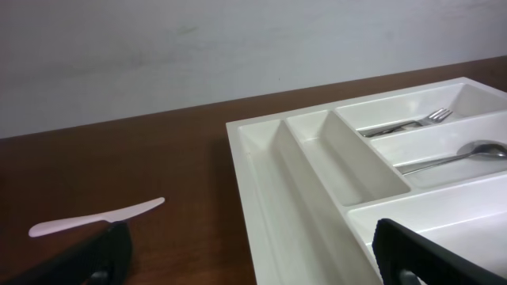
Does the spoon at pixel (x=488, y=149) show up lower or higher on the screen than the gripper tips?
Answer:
In the image, the spoon at pixel (x=488, y=149) appears higher than the gripper tips.
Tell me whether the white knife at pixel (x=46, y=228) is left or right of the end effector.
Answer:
Left, judging by the image.
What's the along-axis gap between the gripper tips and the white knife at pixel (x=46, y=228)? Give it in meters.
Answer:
0.181 meters forward.
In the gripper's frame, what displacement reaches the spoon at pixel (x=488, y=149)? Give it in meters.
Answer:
It's 0.321 meters right, 0.089 meters down and 0.240 meters forward in the gripper's frame.
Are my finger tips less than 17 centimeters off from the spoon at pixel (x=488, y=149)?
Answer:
no
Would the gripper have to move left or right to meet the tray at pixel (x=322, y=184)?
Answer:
It's right for the tray at pixel (x=322, y=184).
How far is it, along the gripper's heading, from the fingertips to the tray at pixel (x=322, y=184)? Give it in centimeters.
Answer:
15.9 centimeters in the pointing direction.
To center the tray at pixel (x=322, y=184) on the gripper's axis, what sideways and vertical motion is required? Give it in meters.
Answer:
The in-plane displacement from the gripper axis to the tray at pixel (x=322, y=184) amounts to 0.074 meters right and 0.090 meters down.
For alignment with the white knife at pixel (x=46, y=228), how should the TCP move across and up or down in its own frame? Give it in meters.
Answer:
You'd move 0.276 meters left and 0.178 meters down.
